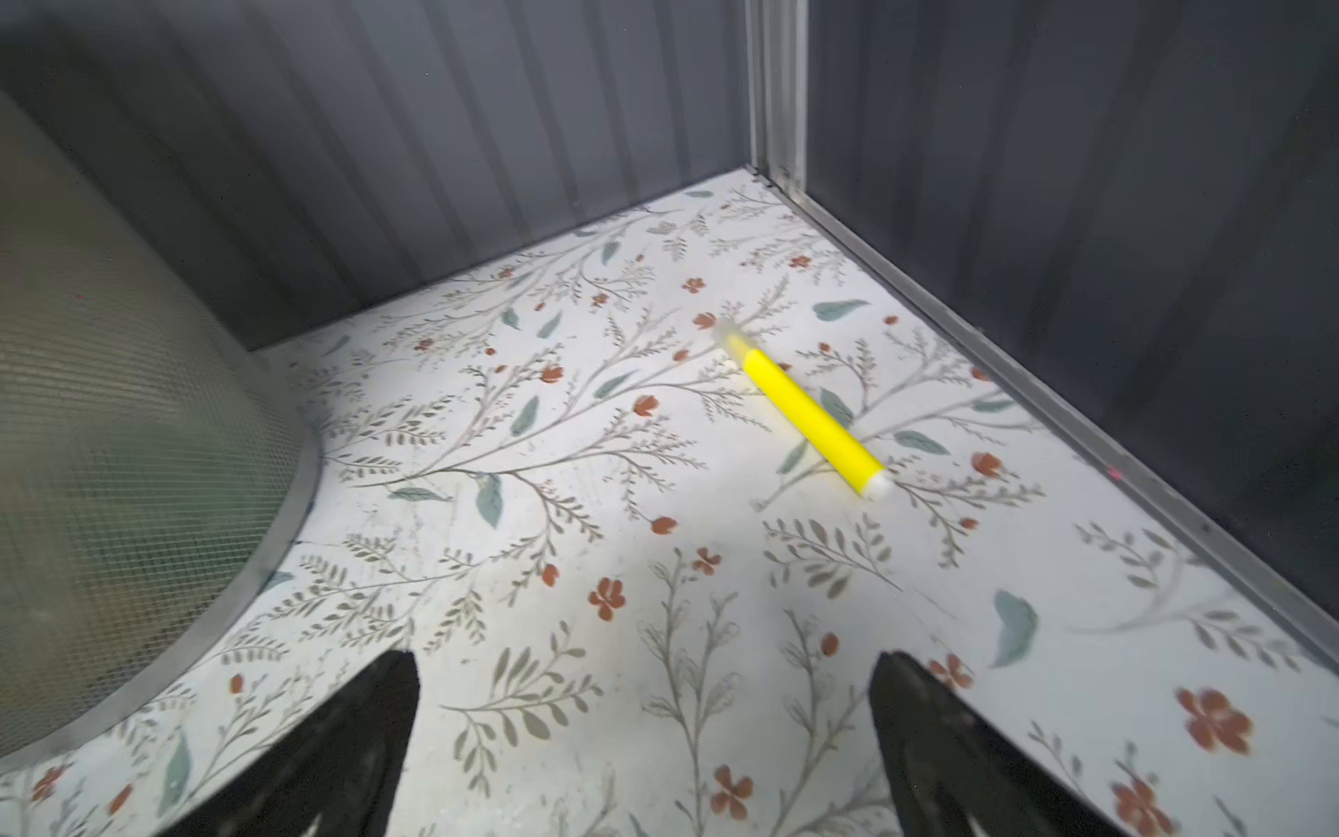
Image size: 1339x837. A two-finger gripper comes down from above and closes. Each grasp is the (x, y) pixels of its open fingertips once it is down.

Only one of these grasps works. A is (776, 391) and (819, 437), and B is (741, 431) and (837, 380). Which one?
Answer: B

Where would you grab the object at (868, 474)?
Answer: [[754, 412], [809, 382]]

